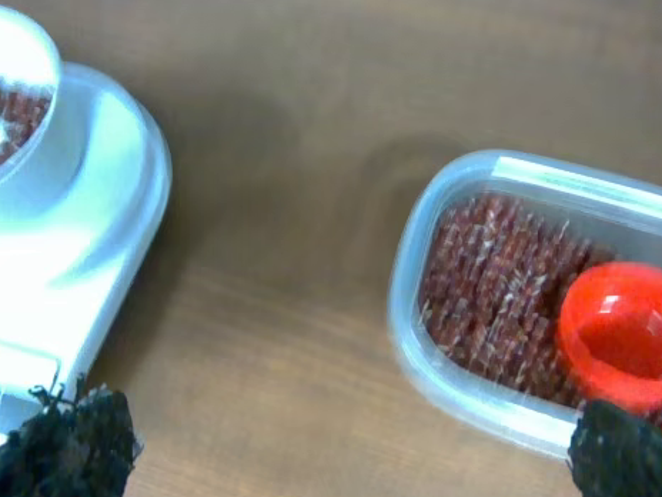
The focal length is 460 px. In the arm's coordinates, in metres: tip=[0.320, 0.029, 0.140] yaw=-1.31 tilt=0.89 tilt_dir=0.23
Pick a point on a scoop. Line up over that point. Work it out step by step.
Scoop: at (638, 329)
Spot straight below the gripper: (348, 453)
Error right in the picture: about 0.132 m
Error up in the picture: about 0.051 m
Picture right, in the arm's axes = (cos(yaw), sin(yaw)) = (cos(-1.31), sin(-1.31)) = (0.258, -0.966)
Picture up, in the arm's axes = (-sin(yaw), cos(yaw)) = (0.966, 0.258)
Move = error right * picture right + error up * picture up = 0.132 * (0.258, -0.966) + 0.051 * (0.966, 0.258) = (0.083, -0.114) m
Goal = tip + move = (0.320, 0.029) + (0.083, -0.114) = (0.403, -0.085) m
Length of the move = sqrt(0.083^2 + (-0.114)^2) = 0.141 m
Lined up to begin with (within 0.02 m)? 0.141 >= 0.02, so no
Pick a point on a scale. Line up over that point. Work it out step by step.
Scale: at (7, 336)
Spot straight below the gripper: (348, 453)
Error right in the picture: about -0.169 m
Error up in the picture: about 0.050 m
Picture right, in the arm's axes = (cos(yaw), sin(yaw)) = (cos(-1.31), sin(-1.31)) = (0.258, -0.966)
Picture up, in the arm's axes = (-sin(yaw), cos(yaw)) = (0.966, 0.258)
Move = error right * picture right + error up * picture up = -0.169 * (0.258, -0.966) + 0.050 * (0.966, 0.258) = (0.005, 0.176) m
Goal = tip + move = (0.320, 0.029) + (0.005, 0.176) = (0.325, 0.205) m
Length of the move = sqrt(0.005^2 + 0.176^2) = 0.176 m
Lined up to begin with (within 0.02 m)? 0.176 >= 0.02, so no
